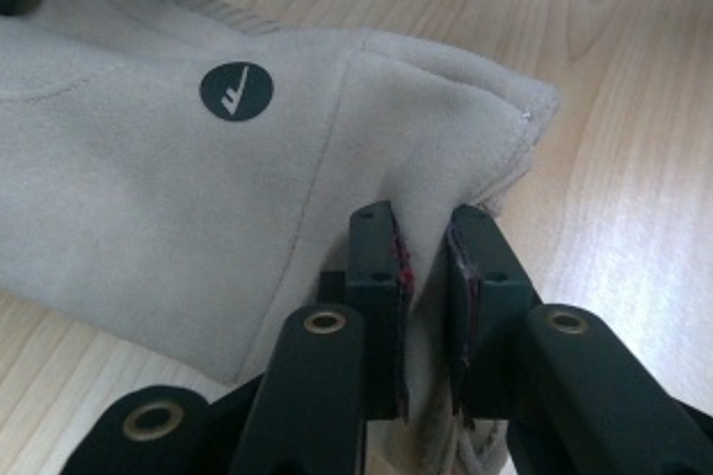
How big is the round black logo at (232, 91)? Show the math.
Real span ≈ 1.9 cm
Edge pixels: (199, 91), (273, 91)
Span in the image = 273 - 199 = 74 px
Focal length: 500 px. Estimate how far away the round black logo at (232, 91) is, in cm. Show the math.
Depth = focal length × real span / span in the image = 500 × 1.9 / 74 = 12.8 cm
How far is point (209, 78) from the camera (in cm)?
13.3
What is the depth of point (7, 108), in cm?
12.6
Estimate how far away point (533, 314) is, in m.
0.073
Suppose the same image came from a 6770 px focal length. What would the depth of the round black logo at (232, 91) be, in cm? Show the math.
Depth = focal length × real span / span in the image = 6770 × 1.9 / 74 = 173.8 cm
